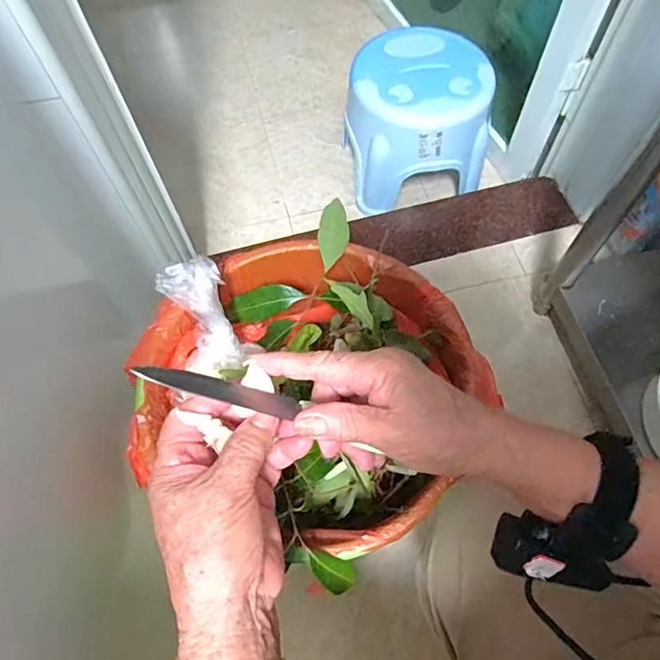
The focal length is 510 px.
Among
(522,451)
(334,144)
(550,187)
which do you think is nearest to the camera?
(522,451)

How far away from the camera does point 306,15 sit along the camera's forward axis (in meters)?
1.411

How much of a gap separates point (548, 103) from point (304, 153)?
20.80 inches

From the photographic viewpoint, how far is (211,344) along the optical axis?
49.1cm

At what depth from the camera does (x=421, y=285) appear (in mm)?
505

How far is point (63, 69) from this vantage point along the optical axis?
496mm

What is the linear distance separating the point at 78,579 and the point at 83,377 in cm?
25.0

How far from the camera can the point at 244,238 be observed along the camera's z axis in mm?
1070

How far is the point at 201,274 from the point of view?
47.0 centimetres

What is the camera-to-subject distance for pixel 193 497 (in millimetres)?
266

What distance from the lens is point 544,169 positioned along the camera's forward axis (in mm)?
1055

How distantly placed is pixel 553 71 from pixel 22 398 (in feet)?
3.240

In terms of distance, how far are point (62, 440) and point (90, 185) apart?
315mm

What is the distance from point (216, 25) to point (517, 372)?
1.269 meters

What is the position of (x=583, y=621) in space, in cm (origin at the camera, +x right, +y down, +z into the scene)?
(20.3, 23.4, 40.1)

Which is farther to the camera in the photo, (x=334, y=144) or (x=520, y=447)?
(x=334, y=144)

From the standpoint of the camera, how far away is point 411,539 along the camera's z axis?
72.2 cm

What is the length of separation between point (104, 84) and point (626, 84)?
2.548 feet

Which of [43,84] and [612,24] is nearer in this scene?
[43,84]

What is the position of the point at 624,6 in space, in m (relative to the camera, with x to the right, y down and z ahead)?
(0.437, -0.479, 0.753)

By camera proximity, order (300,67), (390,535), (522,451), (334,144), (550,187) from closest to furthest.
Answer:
(522,451) < (390,535) < (550,187) < (334,144) < (300,67)

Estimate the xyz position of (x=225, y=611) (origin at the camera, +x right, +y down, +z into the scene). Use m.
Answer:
(-0.050, 0.136, 0.248)

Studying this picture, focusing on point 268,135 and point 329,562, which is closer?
point 329,562
